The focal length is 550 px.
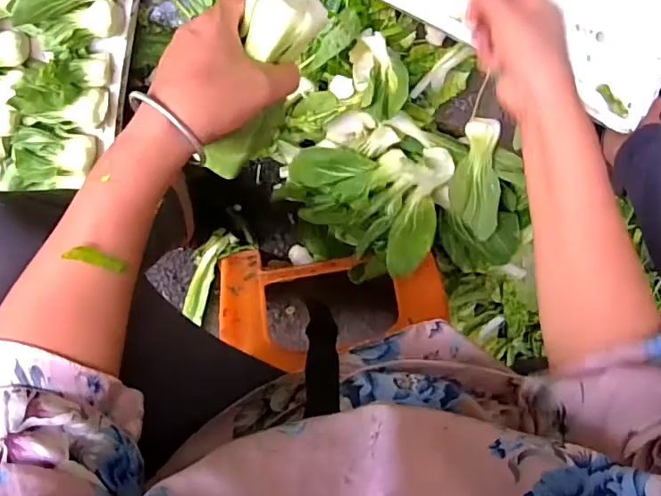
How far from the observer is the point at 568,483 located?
0.777 feet

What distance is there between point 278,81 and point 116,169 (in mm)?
110

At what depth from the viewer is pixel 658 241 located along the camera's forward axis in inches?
19.65

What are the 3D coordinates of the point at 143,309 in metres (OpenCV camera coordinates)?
(-0.160, 0.055, 0.453)

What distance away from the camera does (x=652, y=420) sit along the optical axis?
0.826 ft

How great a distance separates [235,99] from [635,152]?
0.491 metres

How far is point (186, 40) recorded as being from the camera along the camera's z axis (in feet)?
1.005

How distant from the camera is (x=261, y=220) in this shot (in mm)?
779

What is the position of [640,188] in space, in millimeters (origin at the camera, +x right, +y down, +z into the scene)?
(346, -58, 542)

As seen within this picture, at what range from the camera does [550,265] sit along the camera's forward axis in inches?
14.03

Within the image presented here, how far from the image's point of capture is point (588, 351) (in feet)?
1.109

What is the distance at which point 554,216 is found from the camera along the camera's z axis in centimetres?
34.6

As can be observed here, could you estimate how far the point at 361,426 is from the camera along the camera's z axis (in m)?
0.312

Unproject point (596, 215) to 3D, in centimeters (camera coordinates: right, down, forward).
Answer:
(17.4, -1.8, 33.1)
